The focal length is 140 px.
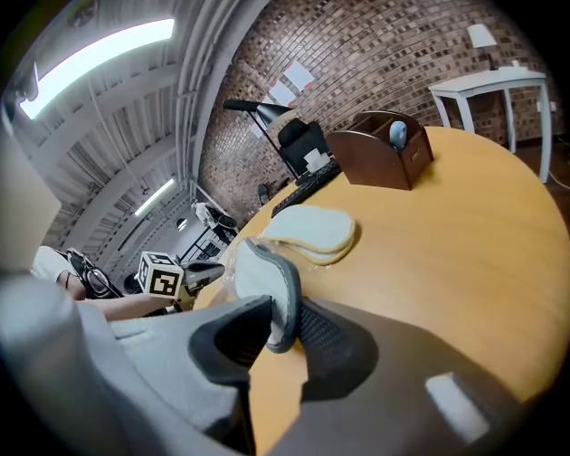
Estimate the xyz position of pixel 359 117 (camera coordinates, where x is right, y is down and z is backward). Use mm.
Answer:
(157, -234, -219)

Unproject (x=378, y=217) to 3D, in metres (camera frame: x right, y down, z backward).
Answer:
(0.133, -0.015, -0.171)

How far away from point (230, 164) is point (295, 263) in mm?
2980

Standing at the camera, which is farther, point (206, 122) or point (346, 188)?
point (206, 122)

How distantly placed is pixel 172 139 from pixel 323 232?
11.578 feet

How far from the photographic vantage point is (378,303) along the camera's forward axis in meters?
0.100

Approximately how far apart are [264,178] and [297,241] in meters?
2.442

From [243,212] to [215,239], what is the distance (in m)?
1.422

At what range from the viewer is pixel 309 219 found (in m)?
0.245

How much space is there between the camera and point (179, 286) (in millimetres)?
216

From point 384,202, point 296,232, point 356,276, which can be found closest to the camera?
point 356,276

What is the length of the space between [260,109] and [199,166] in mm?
3770

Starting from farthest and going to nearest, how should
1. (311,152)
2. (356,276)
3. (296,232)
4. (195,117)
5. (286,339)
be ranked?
(195,117) → (311,152) → (296,232) → (356,276) → (286,339)

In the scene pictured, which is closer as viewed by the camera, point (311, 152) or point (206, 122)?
point (311, 152)

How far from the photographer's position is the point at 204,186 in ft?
13.344

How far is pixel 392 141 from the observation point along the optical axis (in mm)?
132

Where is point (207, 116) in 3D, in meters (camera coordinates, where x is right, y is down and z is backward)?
(-1.374, -1.988, -1.827)

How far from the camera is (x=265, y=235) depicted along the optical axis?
35.3 cm

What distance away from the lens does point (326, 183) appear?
408 mm

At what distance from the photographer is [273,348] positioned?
0.309 feet

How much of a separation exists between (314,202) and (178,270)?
354 mm

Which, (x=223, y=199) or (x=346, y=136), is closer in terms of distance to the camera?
(x=346, y=136)

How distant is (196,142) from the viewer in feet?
8.222
